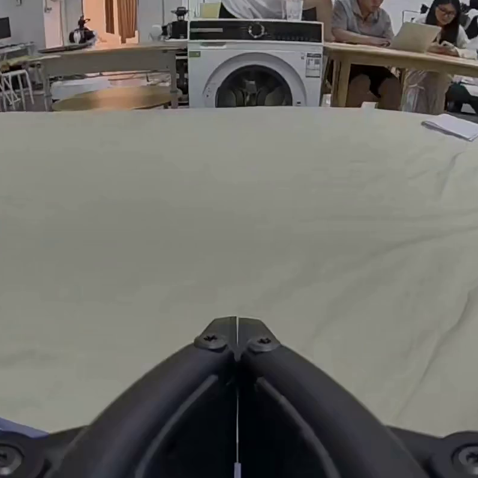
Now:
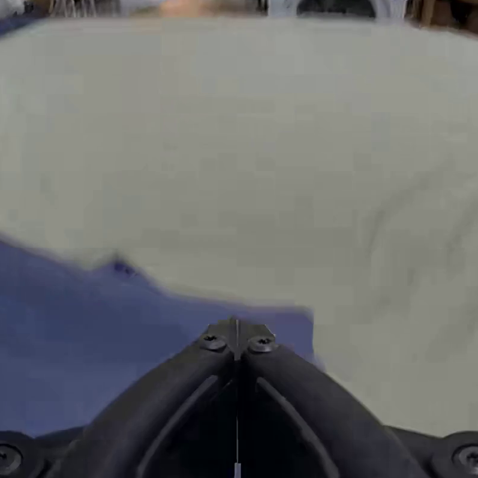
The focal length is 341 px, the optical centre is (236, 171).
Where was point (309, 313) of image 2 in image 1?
hidden
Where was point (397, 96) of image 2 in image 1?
[280, 193]
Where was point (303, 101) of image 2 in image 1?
[183, 210]
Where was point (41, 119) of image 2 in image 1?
out of view
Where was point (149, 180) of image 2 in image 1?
[31, 297]
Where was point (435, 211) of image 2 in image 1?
[288, 317]
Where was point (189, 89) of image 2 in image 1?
[82, 201]
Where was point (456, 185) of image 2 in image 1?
[319, 286]
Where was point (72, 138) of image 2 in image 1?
out of view
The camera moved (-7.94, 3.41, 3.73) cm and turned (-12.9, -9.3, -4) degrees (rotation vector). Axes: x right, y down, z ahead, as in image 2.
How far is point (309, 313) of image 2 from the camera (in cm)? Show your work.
In image 1: hidden, so can't triangulate
Depth ≈ 18.5 cm
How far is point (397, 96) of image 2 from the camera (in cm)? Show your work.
In image 1: (280, 193)
Lens distortion: too large to triangulate
Depth ≈ 43.1 cm
